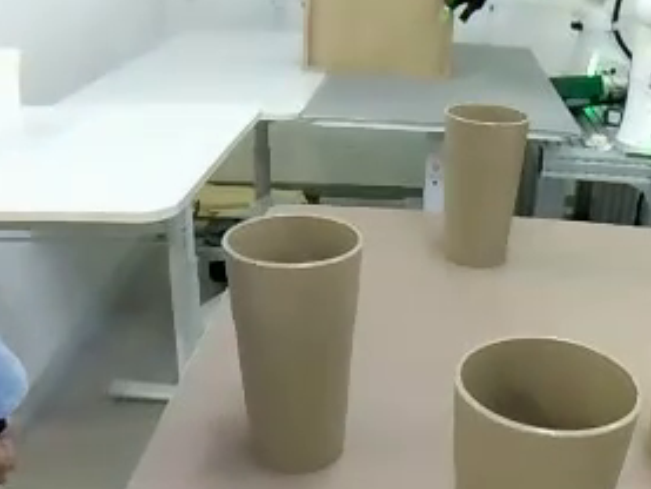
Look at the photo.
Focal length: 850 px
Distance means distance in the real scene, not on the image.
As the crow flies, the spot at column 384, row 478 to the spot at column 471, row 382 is 19.2 cm.
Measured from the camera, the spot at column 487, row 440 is 34.1 cm away.
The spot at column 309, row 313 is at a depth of 50.4 cm.
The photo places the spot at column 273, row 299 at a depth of 49.5 cm.
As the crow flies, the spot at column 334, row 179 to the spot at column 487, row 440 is 346.7 cm.
